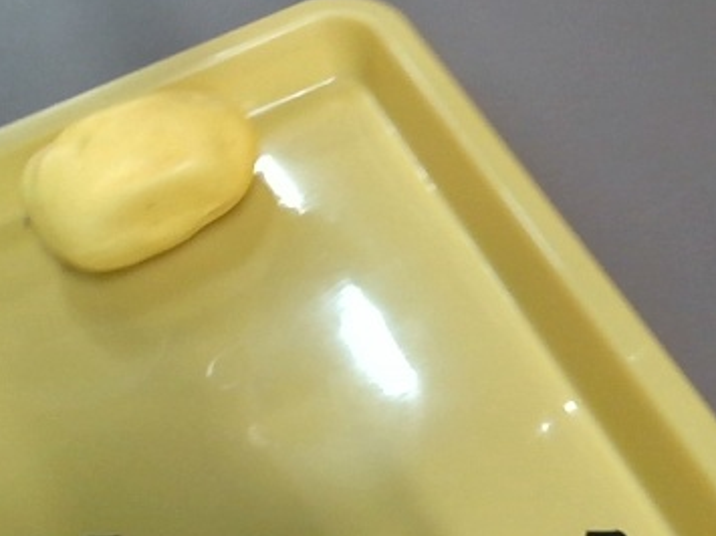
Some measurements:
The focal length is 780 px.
1. Compute the norm of the vector from pixel (454,452) to pixel (25,534).
[a] 15.3 centimeters
[b] 8.3 centimeters
a
2. What's the distance from my viewpoint to pixel (557,188)?
[a] 32.8 centimeters
[b] 14.2 centimeters
[c] 21.6 centimeters
a
3. What is the depth value of pixel (224,456)?
[a] 3.1 centimeters
[b] 28.2 centimeters
[c] 13.5 centimeters
[d] 6.4 centimeters
b
4. Of the two, pixel (263,246) and pixel (454,452), which one is farther back?
[a] pixel (454,452)
[b] pixel (263,246)
b
